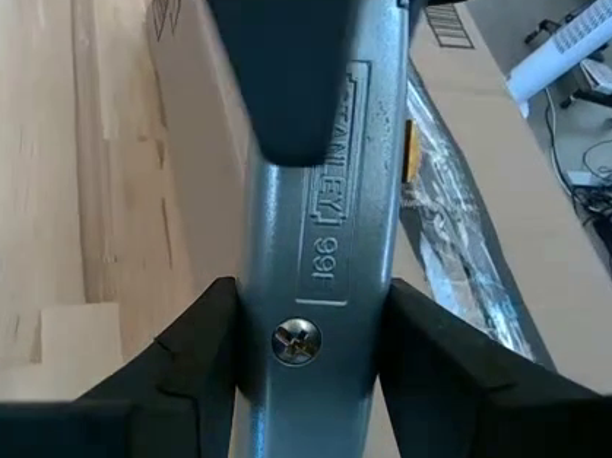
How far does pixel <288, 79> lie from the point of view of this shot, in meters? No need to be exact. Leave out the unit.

0.08

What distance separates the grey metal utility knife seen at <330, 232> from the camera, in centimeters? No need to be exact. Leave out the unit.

9

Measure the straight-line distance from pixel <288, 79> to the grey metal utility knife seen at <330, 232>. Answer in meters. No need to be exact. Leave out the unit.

0.03

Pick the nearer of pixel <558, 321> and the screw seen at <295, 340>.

screw seen at <295, 340>

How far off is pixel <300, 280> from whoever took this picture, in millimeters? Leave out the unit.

90

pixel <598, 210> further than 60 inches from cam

Yes.

